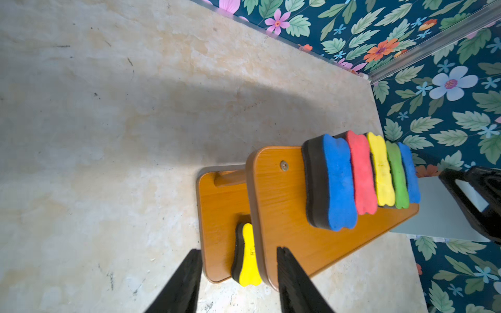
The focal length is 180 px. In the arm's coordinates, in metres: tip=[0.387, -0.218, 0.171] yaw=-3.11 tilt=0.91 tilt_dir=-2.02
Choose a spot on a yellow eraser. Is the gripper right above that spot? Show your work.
Yellow eraser: pixel (385, 191)
Where the gripper would land: (180, 233)
Offset right in the image ≈ 0.158 m
Offset up in the image ≈ 0.041 m
Image right, in the arm's axes = (cos(yaw), sin(yaw)) = (cos(-3.11), sin(-3.11)) = (-1.000, -0.032)
Image up, in the arm's axes = (-sin(yaw), cos(yaw)) = (0.032, -1.000)
Move = offset right * image right + offset up * image up = 0.158 * (-1.000, -0.032) + 0.041 * (0.032, -1.000) = (-0.157, -0.046) m
Goal = tip + move = (0.387, -0.218) + (-0.157, -0.046) = (0.230, -0.264) m
Length of the move = sqrt((-0.157)^2 + (-0.046)^2) = 0.164 m
Lined up (within 0.02 m)? 0.164 >= 0.02, so no
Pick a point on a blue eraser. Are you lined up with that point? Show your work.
Blue eraser: pixel (413, 187)
Where the gripper would land: (180, 233)
Offset right in the image ≈ 0.240 m
Offset up in the image ≈ 0.051 m
Image right, in the arm's axes = (cos(yaw), sin(yaw)) = (cos(-3.11), sin(-3.11)) = (-1.000, -0.032)
Image up, in the arm's axes = (-sin(yaw), cos(yaw)) = (0.032, -1.000)
Move = offset right * image right + offset up * image up = 0.240 * (-1.000, -0.032) + 0.051 * (0.032, -1.000) = (-0.238, -0.059) m
Goal = tip + move = (0.387, -0.218) + (-0.238, -0.059) = (0.149, -0.277) m
Length of the move = sqrt((-0.238)^2 + (-0.059)^2) = 0.245 m
Lined up (within 0.02 m)? 0.245 >= 0.02, so no
